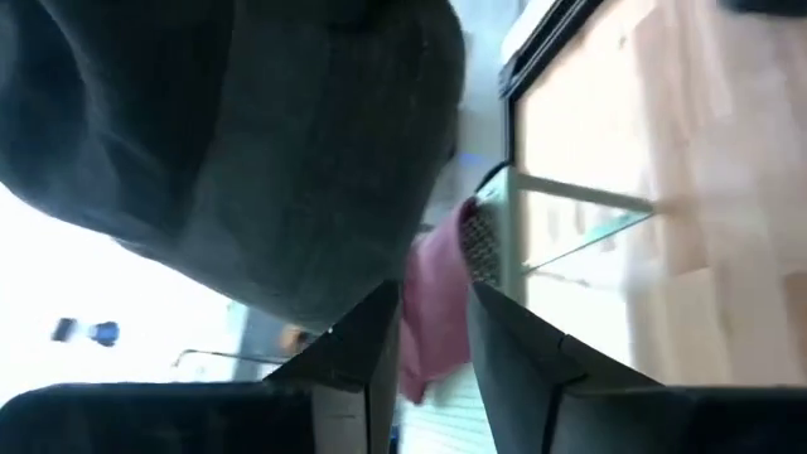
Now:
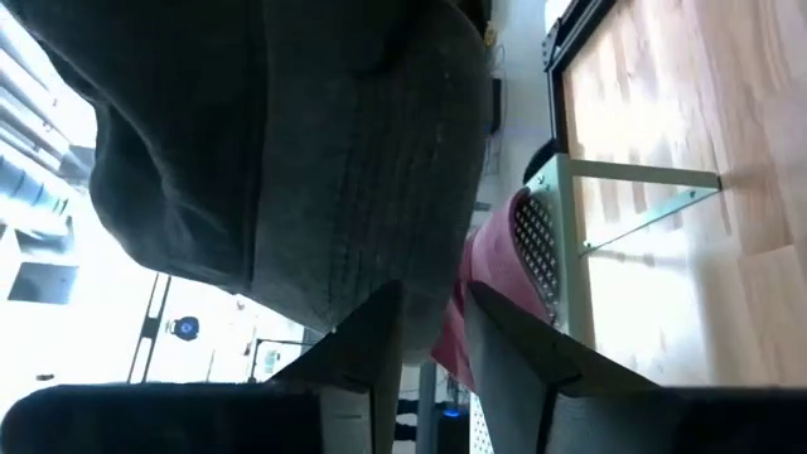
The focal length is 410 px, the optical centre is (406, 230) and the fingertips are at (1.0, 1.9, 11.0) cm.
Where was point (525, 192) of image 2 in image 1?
[474, 200]
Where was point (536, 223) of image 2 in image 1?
[482, 235]
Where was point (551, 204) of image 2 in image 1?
[498, 217]
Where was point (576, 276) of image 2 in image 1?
[517, 285]
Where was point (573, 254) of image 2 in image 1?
[515, 268]
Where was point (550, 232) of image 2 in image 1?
[495, 243]
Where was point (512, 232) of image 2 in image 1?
[459, 239]
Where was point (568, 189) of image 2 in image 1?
[514, 202]
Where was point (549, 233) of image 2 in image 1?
[494, 244]
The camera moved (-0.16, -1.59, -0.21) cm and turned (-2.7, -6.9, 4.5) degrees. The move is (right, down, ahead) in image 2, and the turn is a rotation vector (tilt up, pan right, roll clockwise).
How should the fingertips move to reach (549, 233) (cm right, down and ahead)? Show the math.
Same point in image 1: (494, 244)
Lens distortion: small, but the parallax is too slight for a reliable depth
Estimated depth ≈ 33.6 cm
Right of the camera = (x - centre x) × depth / focal length = (549 - 406) × 33.6 / 410 = 11.7 cm
Down from the camera = (y - centre y) × depth / focal length = (233 - 230) × 33.6 / 410 = 0.2 cm
From the fingertips = (right, down, depth) - fingertips = (11.7, 0.2, 33.6) - (1.0, 1.9, 11.0) = (10.7, -1.7, 22.6) cm
Between the fingers? no
